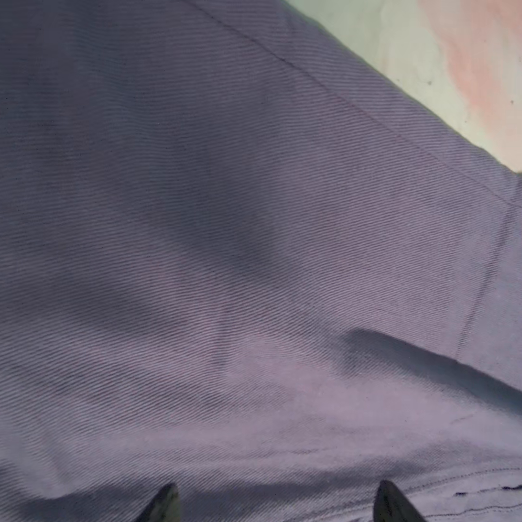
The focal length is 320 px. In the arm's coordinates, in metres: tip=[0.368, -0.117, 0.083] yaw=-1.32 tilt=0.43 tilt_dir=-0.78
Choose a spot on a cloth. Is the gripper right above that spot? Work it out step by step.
Cloth: at (184, 265)
Spot straight below the gripper: (221, 384)
Gap right in the image ≈ -0.014 m
Gap up in the image ≈ 0.055 m
Image right, in the arm's axes = (cos(yaw), sin(yaw)) = (cos(-1.32), sin(-1.32)) = (0.248, -0.969)
Image up, in the arm's axes = (-sin(yaw), cos(yaw)) = (0.969, 0.248)
Move = gap right * image right + gap up * image up = -0.014 * (0.248, -0.969) + 0.055 * (0.969, 0.248) = (0.050, 0.027) m
Target = tip + move = (0.368, -0.117) + (0.050, 0.027) = (0.418, -0.090) m
Length of the move = sqrt(0.050^2 + 0.027^2) = 0.057 m
Lined up (within 0.02 m)? 0.057 >= 0.02, so no
